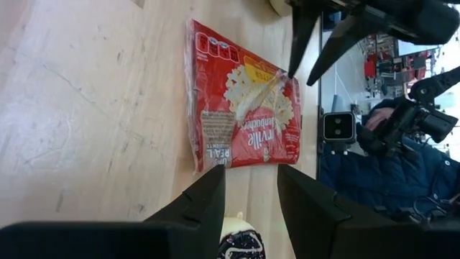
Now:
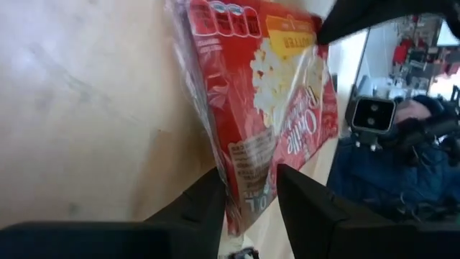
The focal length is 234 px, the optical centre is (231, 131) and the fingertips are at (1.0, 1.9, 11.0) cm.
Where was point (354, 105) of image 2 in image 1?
[322, 121]
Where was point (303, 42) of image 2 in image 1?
[270, 79]
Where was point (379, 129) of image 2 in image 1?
[345, 138]
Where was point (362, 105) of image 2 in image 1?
[328, 120]
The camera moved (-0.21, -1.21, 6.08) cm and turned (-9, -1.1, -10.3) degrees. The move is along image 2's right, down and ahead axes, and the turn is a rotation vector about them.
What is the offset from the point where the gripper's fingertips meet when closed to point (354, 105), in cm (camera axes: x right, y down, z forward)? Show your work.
In image 1: (322, 121)
Lens distortion: small
With the camera's turn undone = (322, 121) rotated by (9, 1.1, 10.3) degrees = (332, 101)
Shift in x = 332 − 354 = -22 px
Pixels from centre = 332 − 231 = 101 px
Depth = (focal length × move right − pixels from centre × move ahead) ÷ shift = (234 × (-0.21) − 101 × 6.08) ÷ (-22) = (-49.14 − 614.08) ÷ (-22) = -663.22 ÷ (-22) = 30.1 cm
Right of the camera ≈ 16.0 cm
Down from the camera ≈ -3.4 cm
Offset = (right, down, depth) − fingertips = (16.0, -3.4, 30.1) − (1.0, 1.9, 11.0) = (15.0, -5.3, 19.1) cm
Between the fingers? no
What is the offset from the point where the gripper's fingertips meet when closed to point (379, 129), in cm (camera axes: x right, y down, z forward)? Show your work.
In image 1: (345, 138)
Lens distortion: small
With the camera's turn undone = (345, 138) rotated by (9, 1.1, 10.3) degrees = (351, 122)
Shift in x = 351 − 379 = -28 px
Pixels from centre = 351 − 231 = 120 px
Depth = (focal length × move right − pixels from centre × move ahead) ÷ shift = (234 × (-0.21) − 120 × 6.08) ÷ (-28) = (-49.14 − 729.6) ÷ (-28) = -778.74 ÷ (-28) = 27.8 cm
Right of the camera ≈ 17.8 cm
Down from the camera ≈ -0.2 cm
Offset = (right, down, depth) − fingertips = (17.8, -0.2, 27.8) − (1.0, 1.9, 11.0) = (16.8, -2.1, 16.8) cm
Between the fingers? no
